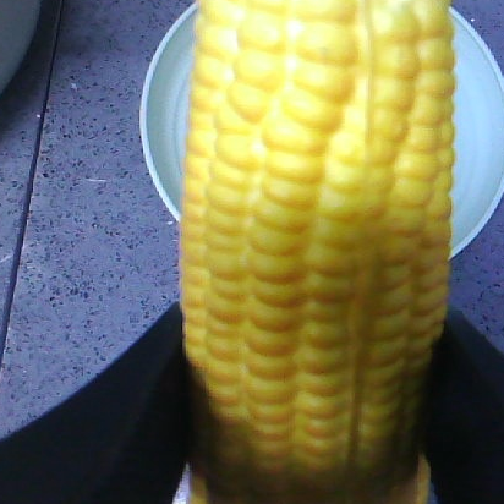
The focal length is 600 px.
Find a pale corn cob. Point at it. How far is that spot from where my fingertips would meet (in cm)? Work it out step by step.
Where the fingertips would meet: pixel (317, 347), depth ≈ 12.0 cm
Pale corn cob: pixel (317, 207), depth ≈ 8.3 cm
Forward = object depth - fingertip depth = 8.3 - 12.0 = -3.7 cm
Right of the fingertips ≈ 0.0 cm
Down from the fingertips ≈ -2.9 cm
Distance = sqrt(forward^2 + right^2 + down^2) = sqrt((-3.7)^2 + 0.0^2 + (-2.9)^2) = 4.7 cm
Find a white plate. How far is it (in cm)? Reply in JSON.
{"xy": [482, 103], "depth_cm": 34.1}
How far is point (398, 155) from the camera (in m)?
0.09
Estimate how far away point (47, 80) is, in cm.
33.9
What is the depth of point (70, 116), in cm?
33.2
